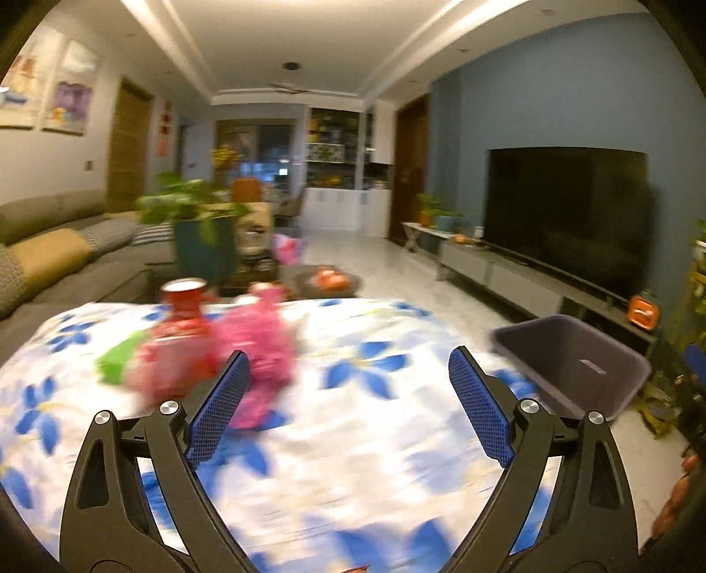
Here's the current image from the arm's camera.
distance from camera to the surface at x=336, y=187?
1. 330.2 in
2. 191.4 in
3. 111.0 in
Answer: 2
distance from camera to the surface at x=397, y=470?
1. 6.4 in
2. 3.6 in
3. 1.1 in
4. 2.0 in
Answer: 1
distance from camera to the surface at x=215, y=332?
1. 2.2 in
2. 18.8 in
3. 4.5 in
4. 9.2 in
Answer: 4
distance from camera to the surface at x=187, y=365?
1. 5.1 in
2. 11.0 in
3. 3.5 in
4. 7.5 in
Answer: 4
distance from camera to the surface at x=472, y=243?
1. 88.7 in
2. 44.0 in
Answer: 1
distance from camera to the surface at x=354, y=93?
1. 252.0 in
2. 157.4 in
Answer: 2
